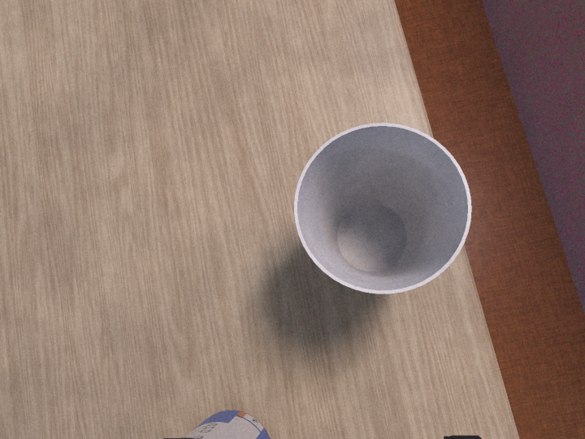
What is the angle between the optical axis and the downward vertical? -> 13 deg
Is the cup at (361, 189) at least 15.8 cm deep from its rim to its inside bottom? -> nope
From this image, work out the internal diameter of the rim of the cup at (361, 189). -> 7.2 cm
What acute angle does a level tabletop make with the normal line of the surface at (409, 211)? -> 10 deg
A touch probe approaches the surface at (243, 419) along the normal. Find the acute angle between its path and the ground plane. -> 0 deg
